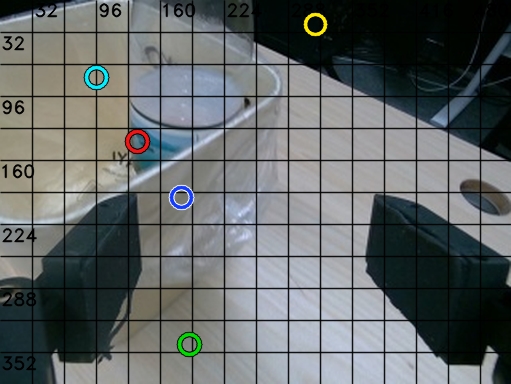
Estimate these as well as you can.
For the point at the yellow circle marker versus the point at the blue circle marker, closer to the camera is the point at the blue circle marker.
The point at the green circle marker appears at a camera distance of 22.6 cm.
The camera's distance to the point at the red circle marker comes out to 18.3 cm.
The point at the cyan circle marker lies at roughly 25.5 cm from the camera.
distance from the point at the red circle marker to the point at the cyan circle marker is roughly 11.0 cm
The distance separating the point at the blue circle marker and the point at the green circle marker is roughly 12.3 cm.
